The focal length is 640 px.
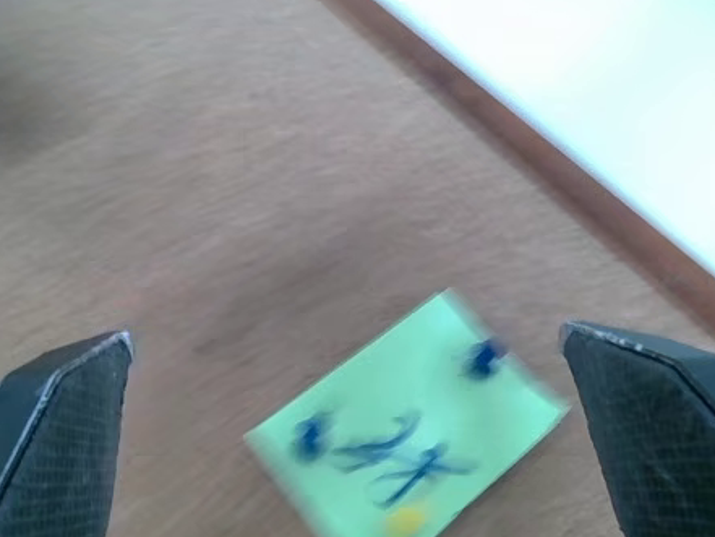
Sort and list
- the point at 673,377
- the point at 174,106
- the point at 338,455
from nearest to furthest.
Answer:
1. the point at 673,377
2. the point at 338,455
3. the point at 174,106

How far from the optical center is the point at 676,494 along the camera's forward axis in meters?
0.077

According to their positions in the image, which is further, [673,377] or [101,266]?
[101,266]

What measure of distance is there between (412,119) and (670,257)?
0.099 metres

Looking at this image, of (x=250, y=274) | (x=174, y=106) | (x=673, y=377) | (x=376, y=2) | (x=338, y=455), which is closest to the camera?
(x=673, y=377)

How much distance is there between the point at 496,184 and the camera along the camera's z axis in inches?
9.03

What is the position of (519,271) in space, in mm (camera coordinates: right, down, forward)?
(51, 1, 210)

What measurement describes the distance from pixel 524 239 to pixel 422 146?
0.050m

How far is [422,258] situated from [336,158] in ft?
0.163

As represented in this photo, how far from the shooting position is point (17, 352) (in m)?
0.174

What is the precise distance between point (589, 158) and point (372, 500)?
0.154m

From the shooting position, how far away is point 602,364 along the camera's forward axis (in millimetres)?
95

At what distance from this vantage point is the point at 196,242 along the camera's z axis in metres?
0.203

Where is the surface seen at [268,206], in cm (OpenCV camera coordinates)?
(-3.0, -2.0, 21.4)

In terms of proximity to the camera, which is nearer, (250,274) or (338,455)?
(338,455)

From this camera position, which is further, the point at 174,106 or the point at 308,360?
the point at 174,106

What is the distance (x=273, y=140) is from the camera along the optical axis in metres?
0.231

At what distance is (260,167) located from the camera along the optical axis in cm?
22.3

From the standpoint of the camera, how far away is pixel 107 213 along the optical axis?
0.205 meters

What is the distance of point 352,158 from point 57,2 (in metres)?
0.145

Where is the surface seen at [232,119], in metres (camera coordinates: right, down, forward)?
(-0.046, -0.054, 0.234)

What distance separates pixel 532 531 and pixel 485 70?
18.2cm

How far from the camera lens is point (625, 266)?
21.5 centimetres
